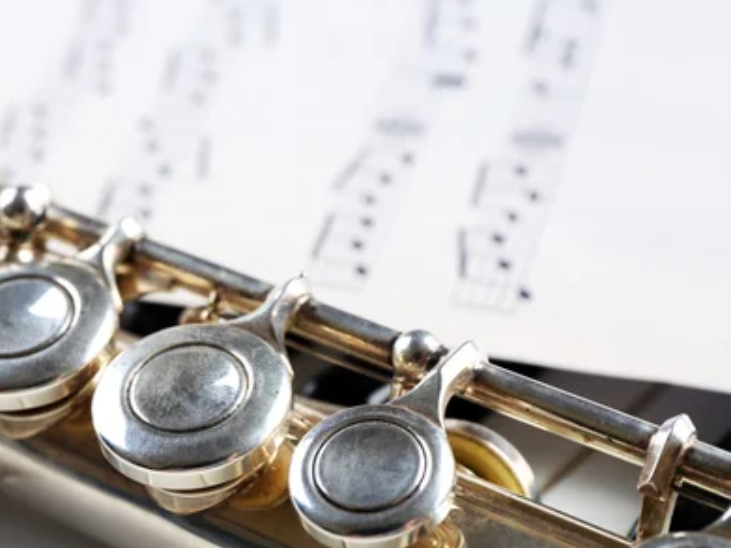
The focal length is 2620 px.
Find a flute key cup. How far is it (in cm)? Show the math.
Position in the image: (200, 404)
Edge pixels: (124, 474), (309, 294)
Span in pixels = sqrt((309 - 124)^2 + (474 - 294)^2) = 258 px
Real span ≈ 2.3 cm
Distance = focal length * real span / span in pixels = 2620 * 2.3 / 258 = 23.4 cm
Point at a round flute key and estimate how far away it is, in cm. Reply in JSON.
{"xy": [32, 328], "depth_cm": 24.1}
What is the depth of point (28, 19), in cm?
32.6
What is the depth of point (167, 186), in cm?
29.5
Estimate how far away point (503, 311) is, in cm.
26.5
